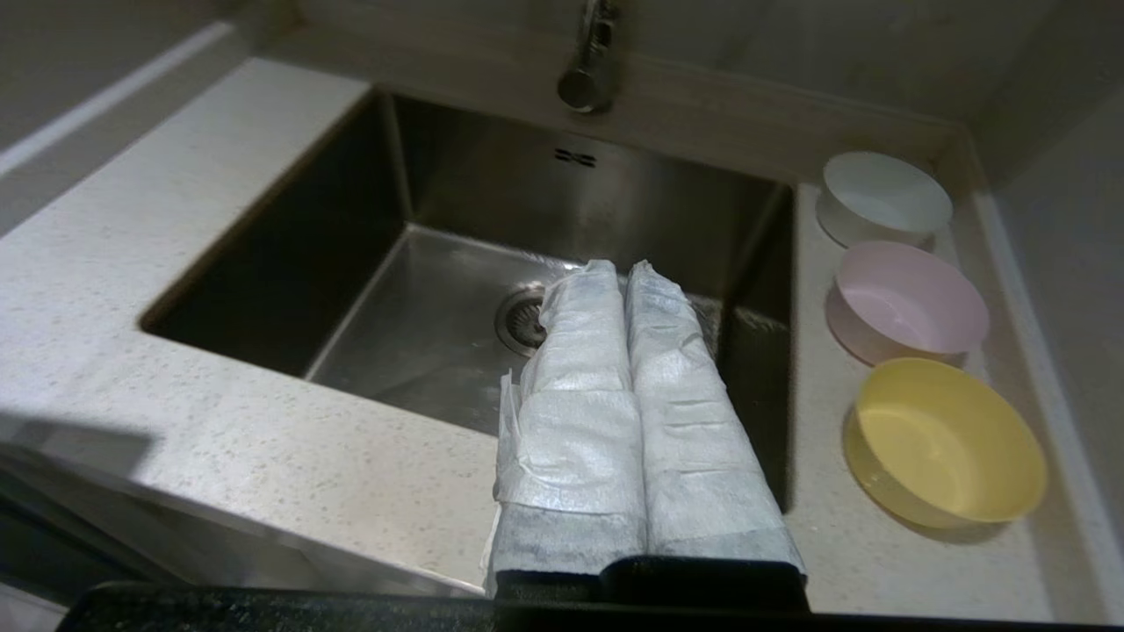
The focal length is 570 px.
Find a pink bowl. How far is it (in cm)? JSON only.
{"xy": [907, 310], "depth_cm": 49.2}
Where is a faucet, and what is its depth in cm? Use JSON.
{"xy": [587, 82], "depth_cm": 64.8}
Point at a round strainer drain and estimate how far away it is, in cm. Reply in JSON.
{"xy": [521, 332], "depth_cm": 73.7}
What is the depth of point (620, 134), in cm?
65.6
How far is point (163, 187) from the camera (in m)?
0.533
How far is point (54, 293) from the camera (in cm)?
44.1
